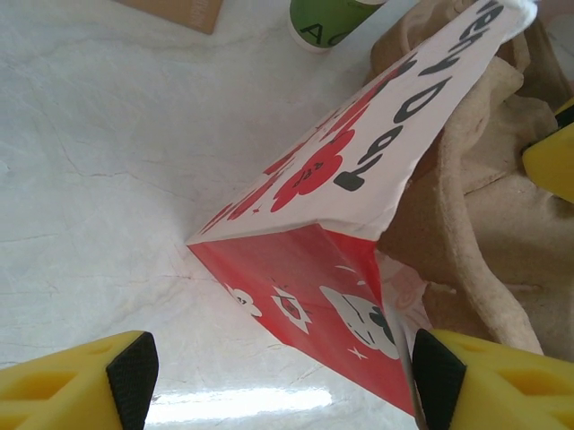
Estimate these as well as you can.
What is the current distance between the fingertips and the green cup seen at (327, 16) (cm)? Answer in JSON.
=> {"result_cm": 31.2}
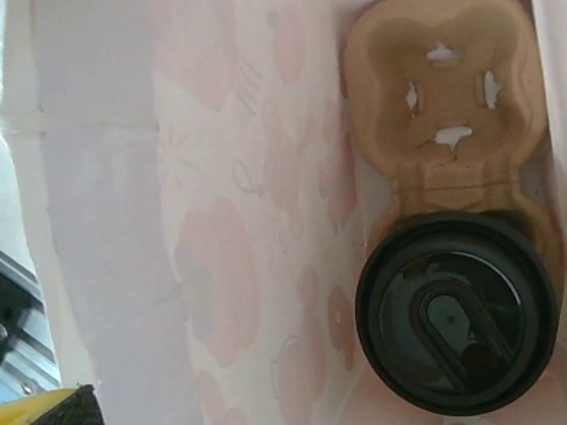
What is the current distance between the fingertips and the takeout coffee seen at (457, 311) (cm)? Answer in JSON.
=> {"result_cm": 15.1}
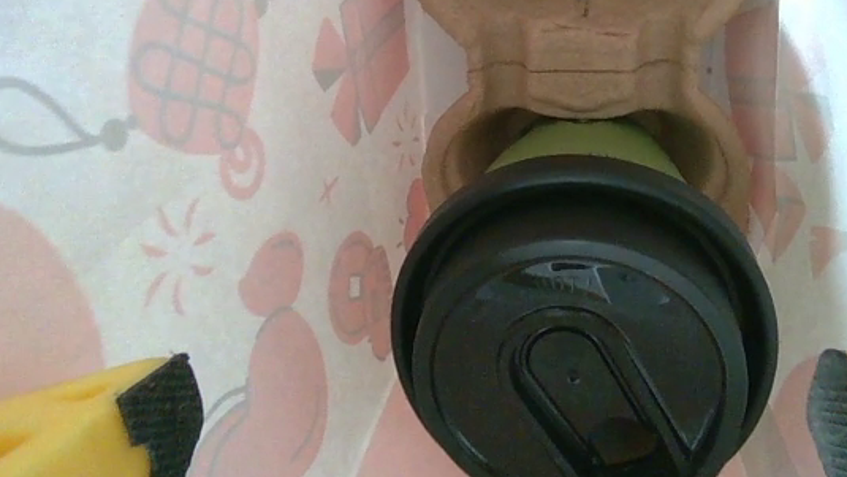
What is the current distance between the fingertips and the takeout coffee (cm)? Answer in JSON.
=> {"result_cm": 4.2}
